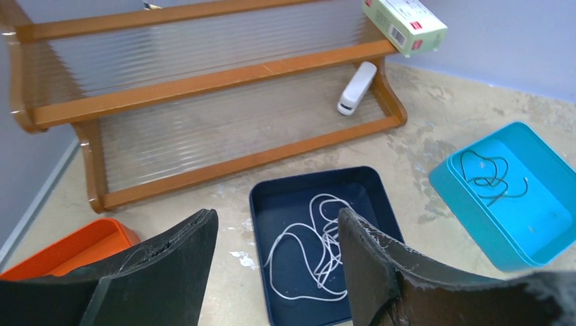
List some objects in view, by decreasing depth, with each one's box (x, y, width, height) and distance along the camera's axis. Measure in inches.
- white plastic device: [337, 62, 40, 53]; 19.3 in
- dark cable: [460, 149, 68, 57]; 19.3 in
- light blue bin: [429, 122, 147, 150]; 18.0 in
- dark blue bin: [250, 166, 153, 160]; 16.9 in
- white cable: [264, 194, 89, 108]; 15.8 in
- orange bin: [0, 218, 141, 62]; 14.8 in
- green white box: [363, 0, 85, 57]; 13.7 in
- wooden shelf rack: [0, 0, 407, 213]; 12.3 in

